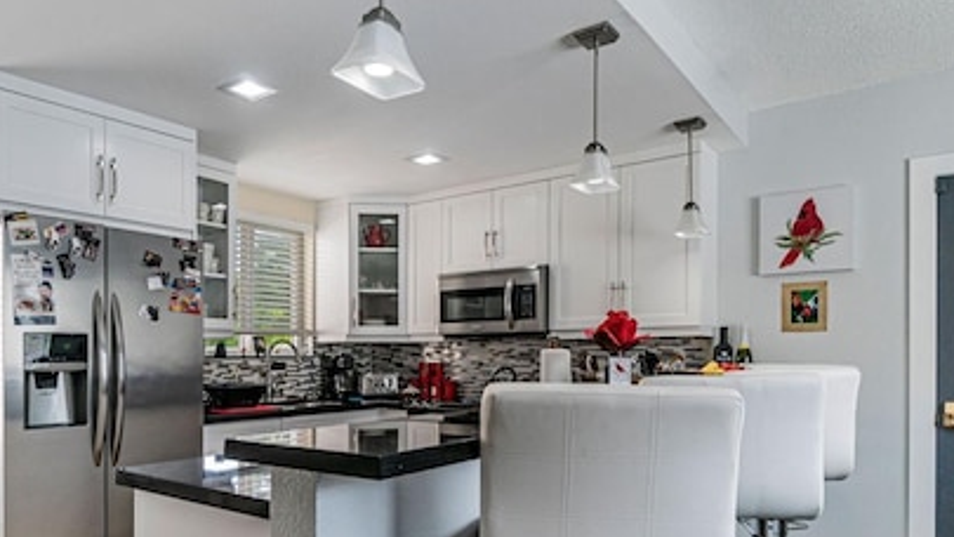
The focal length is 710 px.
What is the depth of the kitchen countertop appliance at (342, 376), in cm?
519.9
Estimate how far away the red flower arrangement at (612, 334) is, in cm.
223.0
